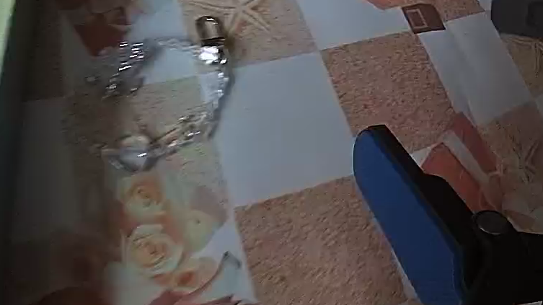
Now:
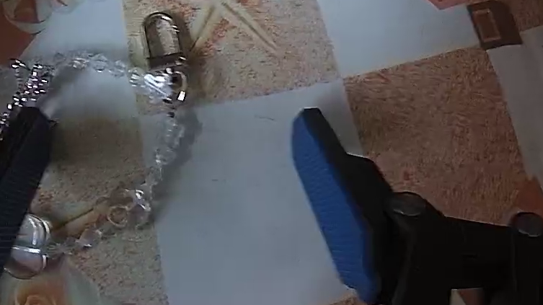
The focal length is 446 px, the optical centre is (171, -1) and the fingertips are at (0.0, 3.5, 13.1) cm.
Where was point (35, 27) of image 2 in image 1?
[127, 27]
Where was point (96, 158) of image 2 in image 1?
[174, 99]
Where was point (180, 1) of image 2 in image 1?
[216, 10]
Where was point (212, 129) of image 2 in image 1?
[242, 80]
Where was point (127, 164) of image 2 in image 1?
[193, 101]
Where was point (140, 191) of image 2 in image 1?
[204, 116]
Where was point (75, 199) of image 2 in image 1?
[163, 124]
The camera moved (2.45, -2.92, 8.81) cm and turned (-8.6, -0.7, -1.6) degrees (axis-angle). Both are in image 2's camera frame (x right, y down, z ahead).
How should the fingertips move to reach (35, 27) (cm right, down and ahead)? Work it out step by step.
Match in image 1: (127, 27)
Lens distortion: small
Corrected for the turn = (127, 27) rotated by (8.6, 0.7, 1.6) degrees = (133, -41)
Parallax in x = 133 - 35 = 98 px
Pixels from centre = 133 - 171 = -38 px
Depth = (focal length * move right - pixels from centre * move ahead) / parallax = (446 * 2.45 - (-38) * 8.81) / 98 = (1092.7 - (-334.78)) / 98 = 1427.48 / 98 = 14.6 cm
Right of the camera ~ -4.6 cm
Down from the camera ~ 1.0 cm
From the fingertips = (right, down, depth) - fingertips = (-4.6, 1.0, 14.6) - (0.0, 3.5, 13.1) = (-4.6, -2.5, 1.5) cm
Is that point where the fingertips would close? no
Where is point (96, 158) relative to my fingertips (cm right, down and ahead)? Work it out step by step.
Match in image 1: (174, 99)
Lens distortion: small
Corrected for the turn = (174, 99) rotated by (8.6, 0.7, 1.6) degrees = (178, 31)
Parallax in y = 31 - 158 = -127 px
Pixels from centre = 31 - (-1) = 32 px
Depth = (focal length * move down - pixels from centre * move ahead) / parallax = (446 * (-2.92) - 32 * 8.81) / (-127) = (-1302.32 - 281.92) / (-127) = -1584.24 / (-127) = 12.5 cm
Right of the camera ~ -2.2 cm
Down from the camera ~ 4.7 cm
From the fingertips = (right, down, depth) - fingertips = (-2.2, 4.7, 12.5) - (0.0, 3.5, 13.1) = (-2.2, 1.2, -0.6) cm
Is that point where the fingertips would close? maybe
